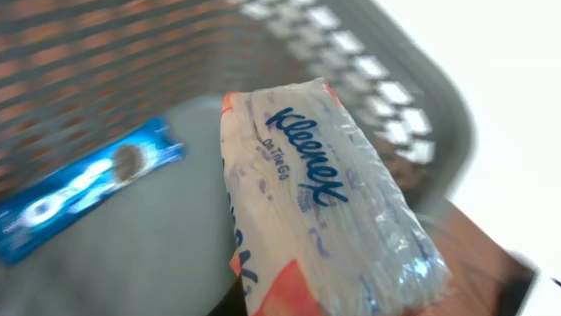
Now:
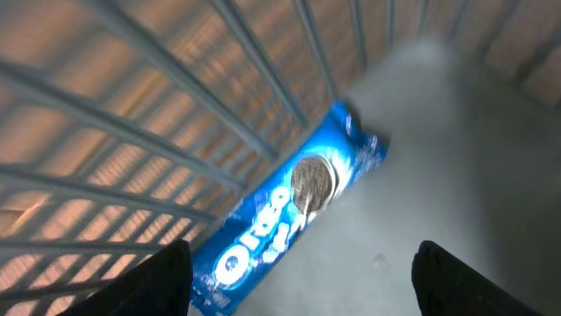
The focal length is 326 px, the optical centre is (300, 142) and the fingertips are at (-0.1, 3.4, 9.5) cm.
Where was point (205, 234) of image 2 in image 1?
[13, 190]
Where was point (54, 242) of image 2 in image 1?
out of view
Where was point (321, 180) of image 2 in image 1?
[135, 160]
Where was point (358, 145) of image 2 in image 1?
[167, 144]
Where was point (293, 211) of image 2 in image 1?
[108, 177]
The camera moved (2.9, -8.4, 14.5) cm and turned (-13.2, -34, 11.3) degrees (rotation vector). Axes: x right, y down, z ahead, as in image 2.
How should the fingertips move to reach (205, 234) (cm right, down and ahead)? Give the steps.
Same point in image 1: (13, 190)
Lens distortion: small
Corrected for the turn = (13, 190) rotated by (13.2, 34, -11.3) degrees = (263, 136)
Parallax in y = 136 - 234 = -98 px
Pixels from centre = 136 - 142 = -6 px
Depth = (focal length * move down - pixels from centre * move ahead) / parallax = (326 * (-8.4) - (-6) * 14.5) / (-98) = (-2738.4 - (-87)) / (-98) = -2651.4 / (-98) = 27.1 cm
Right of the camera = (x - centre x) * depth / focal length = (205 - 300) * 27.1 / 326 = -7.9 cm
Down from the camera = (y - centre y) * depth / focal length = (234 - 142) * 27.1 / 326 = 7.6 cm
Offset = (right, down, depth) - fingertips = (-7.9, 7.6, 27.1) - (-0.1, 3.4, 9.5) = (-7.8, 4.2, 17.6) cm
Would the fingertips close on that exact spot? no
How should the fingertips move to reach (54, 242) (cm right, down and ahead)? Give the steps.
Same point in image 1: out of view, so can't triangulate
Depth: about 16.5 cm
Right of the camera: about -12.6 cm
Down from the camera: about 5.1 cm
Offset = (right, down, depth) - fingertips = (-12.6, 5.1, 16.5) - (-0.1, 3.4, 9.5) = (-12.5, 1.7, 7.0) cm
Would the fingertips close on that exact spot? no
